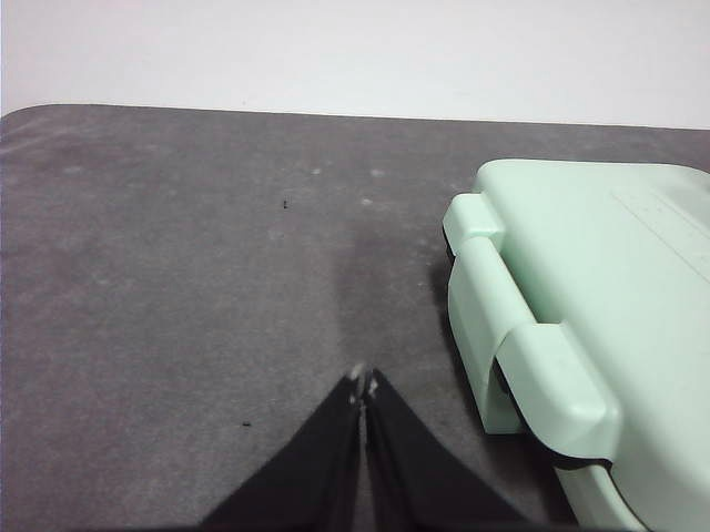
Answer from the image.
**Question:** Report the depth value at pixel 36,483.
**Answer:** About 215 mm

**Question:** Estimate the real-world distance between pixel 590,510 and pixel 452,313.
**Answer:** About 132 mm

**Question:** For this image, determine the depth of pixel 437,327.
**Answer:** About 321 mm

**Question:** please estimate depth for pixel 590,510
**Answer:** About 183 mm

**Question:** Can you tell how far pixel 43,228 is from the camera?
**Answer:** About 385 mm

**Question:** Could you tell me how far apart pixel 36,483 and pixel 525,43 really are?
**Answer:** About 683 mm

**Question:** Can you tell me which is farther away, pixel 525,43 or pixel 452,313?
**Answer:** Pixel 525,43

